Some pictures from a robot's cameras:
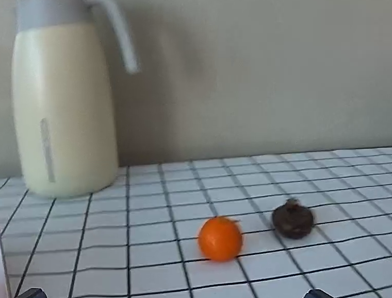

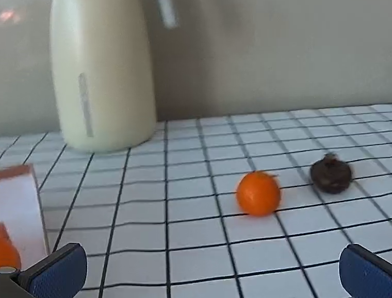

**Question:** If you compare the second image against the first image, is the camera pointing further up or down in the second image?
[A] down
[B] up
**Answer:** [A]

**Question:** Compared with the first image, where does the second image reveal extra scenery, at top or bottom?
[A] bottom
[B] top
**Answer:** [A]

